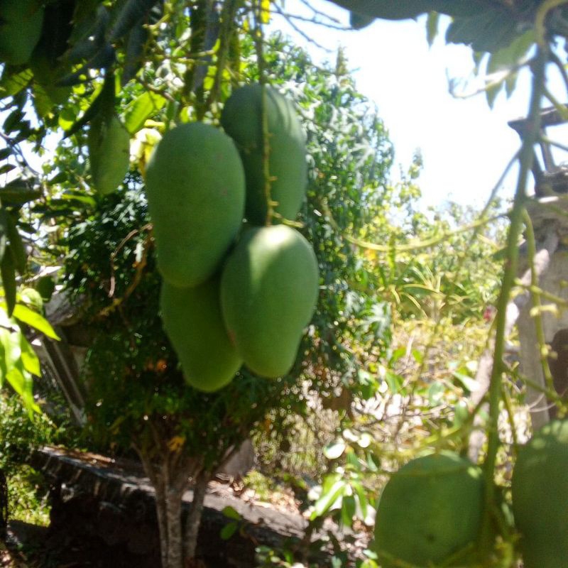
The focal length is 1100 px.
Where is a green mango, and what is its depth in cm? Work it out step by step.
Position in the image: (194, 201)
Edges: (189, 285), (199, 122)
Size in the image = √((199 - 189)² + (285 - 122)²) = 163 px
Actual size ≈ 12.0 cm
Depth = focal length · actual size / size in the image = 1100 · 12.0 / 163 = 81.0 cm
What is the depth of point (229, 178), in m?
0.807
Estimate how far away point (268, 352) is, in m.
0.782
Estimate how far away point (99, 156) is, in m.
1.172
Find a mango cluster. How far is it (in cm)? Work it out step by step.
Position in the image: (233, 240)
Edges: (227, 383), (238, 89)
Size in the image = √((238 - 227)² + (383 - 89)²) = 294 px
Actual size ≈ 21.8 cm
Depth = focal length · actual size / size in the image = 1100 · 21.8 / 294 = 81.6 cm
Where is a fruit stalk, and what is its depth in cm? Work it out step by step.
Position in the image: (510, 277)
Edges: (481, 539), (542, 46)
Size in the image = √((542 - 481)² + (539 - 46)²) = 497 px
Actual size ≈ 31.1 cm
Depth = focal length · actual size / size in the image = 1100 · 31.1 / 497 = 68.8 cm
